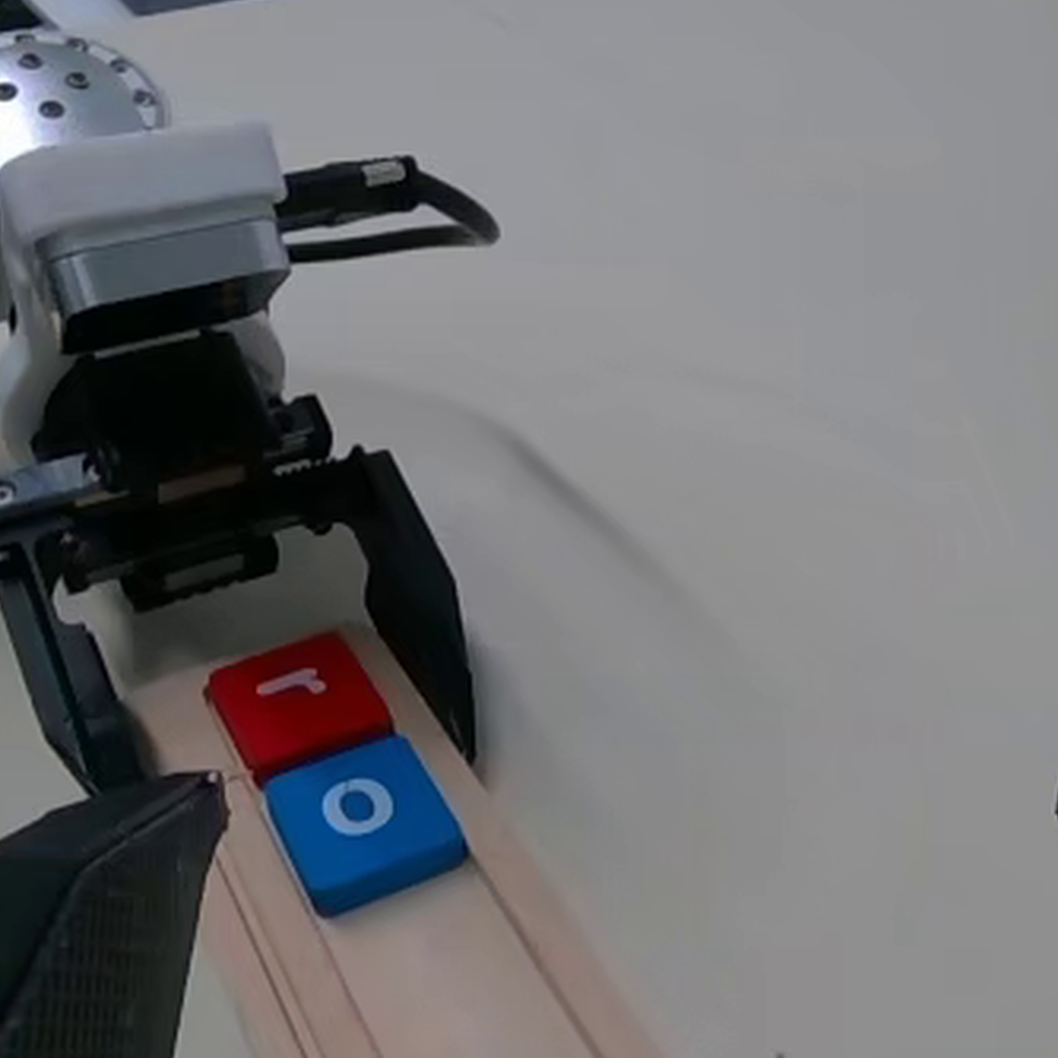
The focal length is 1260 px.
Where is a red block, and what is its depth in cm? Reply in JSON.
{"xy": [302, 701], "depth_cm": 27.2}
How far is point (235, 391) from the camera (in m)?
0.260
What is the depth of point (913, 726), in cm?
27.9
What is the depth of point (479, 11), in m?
0.636
